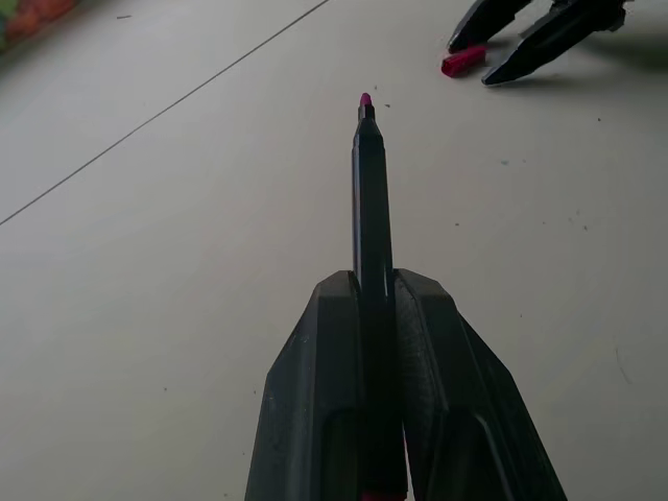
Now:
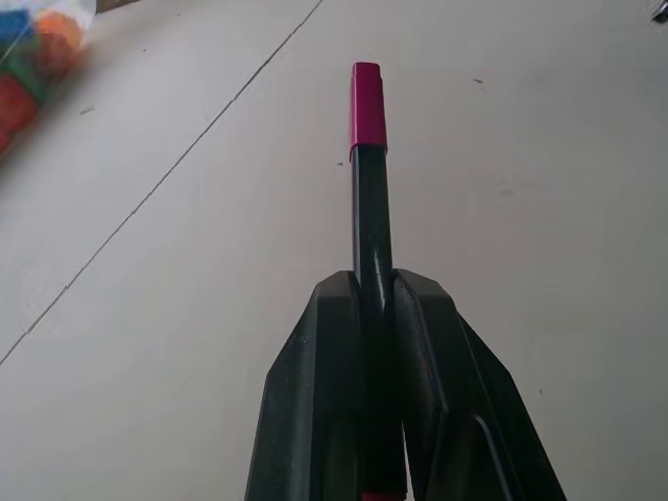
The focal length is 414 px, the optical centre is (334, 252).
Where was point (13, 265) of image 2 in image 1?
[24, 143]
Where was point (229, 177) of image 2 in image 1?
[250, 103]
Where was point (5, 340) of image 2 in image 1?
[10, 206]
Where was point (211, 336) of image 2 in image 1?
[215, 229]
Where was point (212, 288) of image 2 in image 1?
[222, 191]
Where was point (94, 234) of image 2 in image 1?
[111, 129]
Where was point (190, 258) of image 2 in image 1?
[204, 163]
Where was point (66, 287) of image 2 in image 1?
[77, 170]
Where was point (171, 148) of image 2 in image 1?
[198, 69]
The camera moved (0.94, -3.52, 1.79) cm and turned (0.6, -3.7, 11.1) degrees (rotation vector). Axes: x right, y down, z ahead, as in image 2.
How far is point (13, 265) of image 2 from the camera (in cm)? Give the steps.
Same point in image 1: (24, 143)
Lens distortion: small
Without the rotation = (24, 143) rotated by (-0.6, 3.7, -11.1) degrees = (51, 209)
Shift in y = 209 − 265 = -56 px
Pixels from centre = 209 − 252 = -43 px
Depth = (focal length × move down − pixels from centre × move ahead) / shift = (414 × (-3.52) − (-43) × 1.79) / (-56) = (-1457.28 − (-76.97)) / (-56) = -1380.31 / (-56) = 24.6 cm
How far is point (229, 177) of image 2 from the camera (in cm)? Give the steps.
Same point in image 1: (250, 103)
Lens distortion: small
Without the rotation = (250, 103) rotated by (-0.6, 3.7, -11.1) degrees = (251, 126)
Shift in y = 126 − 177 = -51 px
Pixels from centre = 126 − 252 = -126 px
Depth = (focal length × move down − pixels from centre × move ahead) / shift = (414 × (-3.52) − (-126) × 1.79) / (-51) = (-1457.28 − (-225.54)) / (-51) = -1231.74 / (-51) = 24.2 cm
